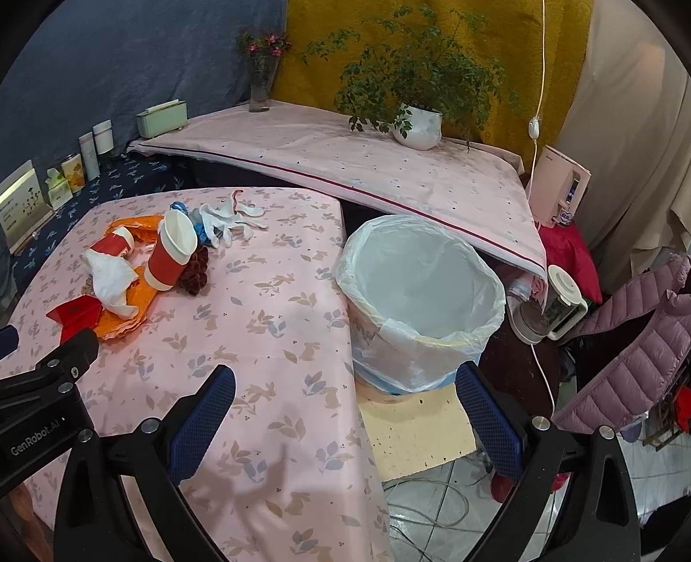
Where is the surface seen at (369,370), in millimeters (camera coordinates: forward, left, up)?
(355, -33, -121)

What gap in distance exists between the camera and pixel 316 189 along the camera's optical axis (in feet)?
1.784

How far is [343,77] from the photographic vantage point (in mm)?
632

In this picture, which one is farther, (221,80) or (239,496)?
(221,80)

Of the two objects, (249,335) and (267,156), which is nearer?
(249,335)

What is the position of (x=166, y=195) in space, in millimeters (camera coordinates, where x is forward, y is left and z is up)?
(493, 400, 195)

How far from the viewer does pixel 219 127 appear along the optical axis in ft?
2.600

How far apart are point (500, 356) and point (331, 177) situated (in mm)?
607

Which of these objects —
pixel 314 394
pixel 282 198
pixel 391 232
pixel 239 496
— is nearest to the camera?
pixel 239 496

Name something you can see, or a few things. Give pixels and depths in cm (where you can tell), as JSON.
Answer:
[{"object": "white-lined trash bin", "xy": [416, 299], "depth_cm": 54.1}, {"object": "potted plant", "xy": [418, 123], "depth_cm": 70.1}, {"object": "blender", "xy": [548, 308]}, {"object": "pink-covered shelf", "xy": [368, 163], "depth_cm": 60.7}, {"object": "green box", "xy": [163, 117], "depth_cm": 69.7}, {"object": "flower vase", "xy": [260, 88], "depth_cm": 97.1}]

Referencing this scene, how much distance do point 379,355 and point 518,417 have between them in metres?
0.269

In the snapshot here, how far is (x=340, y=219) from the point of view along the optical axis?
19.13 inches

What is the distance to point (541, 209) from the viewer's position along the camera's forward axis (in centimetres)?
66.6

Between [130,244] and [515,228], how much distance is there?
0.719 metres

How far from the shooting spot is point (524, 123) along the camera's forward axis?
684 mm

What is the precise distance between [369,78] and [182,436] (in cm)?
81.4

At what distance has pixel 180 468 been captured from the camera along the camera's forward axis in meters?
0.056

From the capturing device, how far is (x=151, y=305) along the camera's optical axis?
29.1 cm
